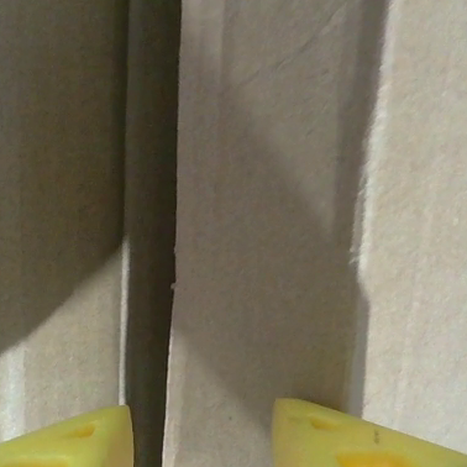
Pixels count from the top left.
Horizontally, the cardboard at (x=378, y=98) is offset from the gripper to the right.
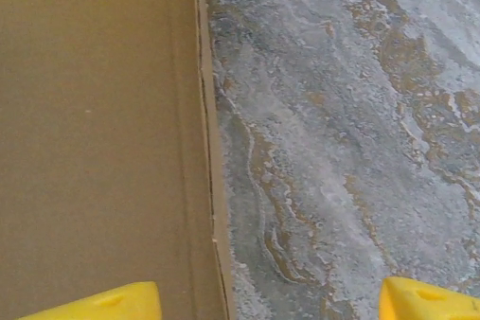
Horizontally, the cardboard at (x=93, y=185) is offset from the gripper to the left.
